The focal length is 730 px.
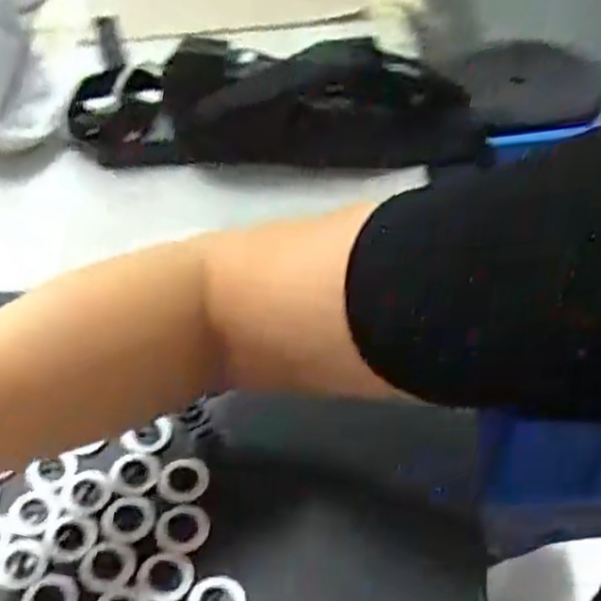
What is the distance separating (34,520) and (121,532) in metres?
0.051

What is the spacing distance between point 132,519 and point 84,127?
398 millimetres

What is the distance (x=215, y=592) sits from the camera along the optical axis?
1.134 feet

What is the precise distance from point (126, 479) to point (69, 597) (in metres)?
0.074

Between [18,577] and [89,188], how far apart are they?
39.0cm

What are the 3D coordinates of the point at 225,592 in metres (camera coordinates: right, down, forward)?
(-0.037, 0.146, 0.345)

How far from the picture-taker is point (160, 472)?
15.66 inches

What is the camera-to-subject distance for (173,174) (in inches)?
25.52

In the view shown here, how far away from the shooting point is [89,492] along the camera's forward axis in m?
0.389

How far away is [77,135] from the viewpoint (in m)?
0.659

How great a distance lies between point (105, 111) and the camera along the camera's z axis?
657mm

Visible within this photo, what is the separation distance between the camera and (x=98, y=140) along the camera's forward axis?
668 mm

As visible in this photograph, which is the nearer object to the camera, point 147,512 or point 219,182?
point 147,512

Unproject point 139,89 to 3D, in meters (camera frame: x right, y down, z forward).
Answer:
(-0.144, -0.181, 0.666)

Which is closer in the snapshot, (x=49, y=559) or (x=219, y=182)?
(x=49, y=559)

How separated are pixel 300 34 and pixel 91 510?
635 millimetres

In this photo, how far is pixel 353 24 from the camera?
0.879m

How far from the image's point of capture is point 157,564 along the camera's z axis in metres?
0.358

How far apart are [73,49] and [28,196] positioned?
0.221 metres

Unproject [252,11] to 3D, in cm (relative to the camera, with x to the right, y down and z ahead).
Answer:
(-12.0, -65.6, 181.5)
